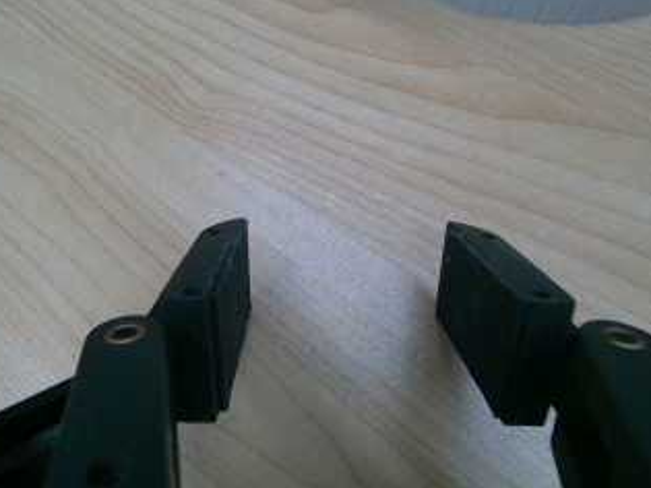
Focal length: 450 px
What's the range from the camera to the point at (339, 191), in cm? 12.6 centimeters
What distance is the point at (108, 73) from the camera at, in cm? 14.6 centimeters
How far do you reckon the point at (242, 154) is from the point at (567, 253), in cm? 9.3 centimeters
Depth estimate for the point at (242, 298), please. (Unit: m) 0.087 meters
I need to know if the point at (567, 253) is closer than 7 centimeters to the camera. No
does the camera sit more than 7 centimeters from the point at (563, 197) Yes
